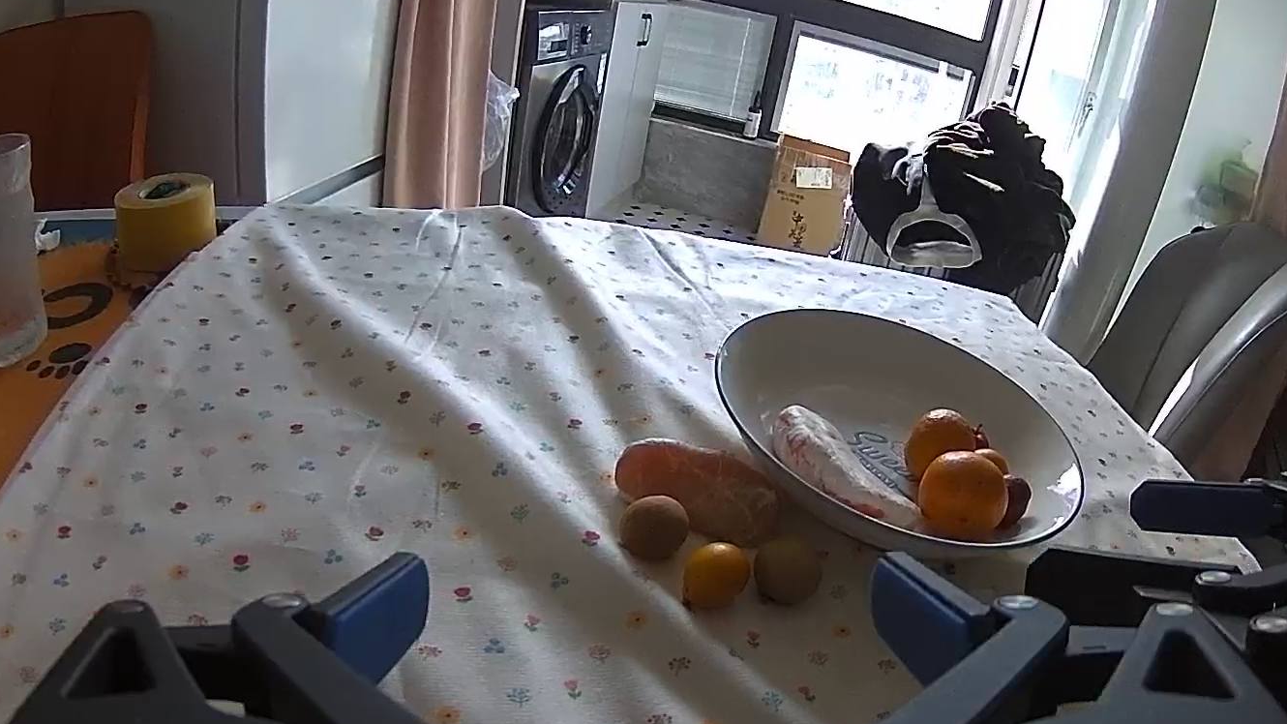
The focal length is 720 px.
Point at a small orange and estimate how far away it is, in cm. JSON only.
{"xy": [964, 497], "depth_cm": 30.2}
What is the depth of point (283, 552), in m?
0.247
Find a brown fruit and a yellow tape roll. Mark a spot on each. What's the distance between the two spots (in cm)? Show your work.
Brown fruit: at (652, 527), depth ≈ 28.3 cm
Yellow tape roll: at (164, 213), depth ≈ 40.4 cm
Difference across the image ≈ 38.2 cm
Depth difference = 40.4 - 28.3 = 12.1 cm
Distance = √(difference across the image² + depth difference²) = √(38.2² + 12.1²) = 40.1 cm
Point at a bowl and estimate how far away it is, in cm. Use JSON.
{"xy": [873, 375], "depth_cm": 42.1}
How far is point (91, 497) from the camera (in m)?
0.238
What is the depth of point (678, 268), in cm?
54.3
